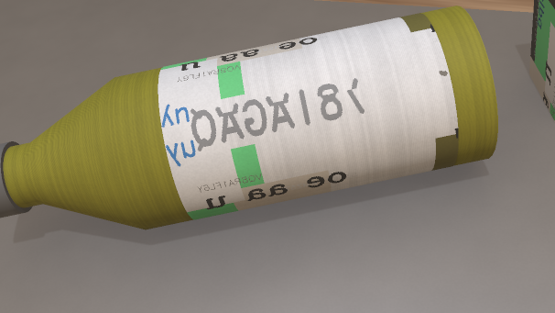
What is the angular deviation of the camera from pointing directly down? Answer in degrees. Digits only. 51
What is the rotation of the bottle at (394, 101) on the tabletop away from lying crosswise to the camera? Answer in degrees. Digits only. 6
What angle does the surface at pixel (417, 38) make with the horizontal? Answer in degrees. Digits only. 15
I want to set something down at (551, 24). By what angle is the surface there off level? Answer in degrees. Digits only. 90
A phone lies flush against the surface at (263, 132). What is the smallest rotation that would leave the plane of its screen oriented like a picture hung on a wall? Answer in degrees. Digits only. 33
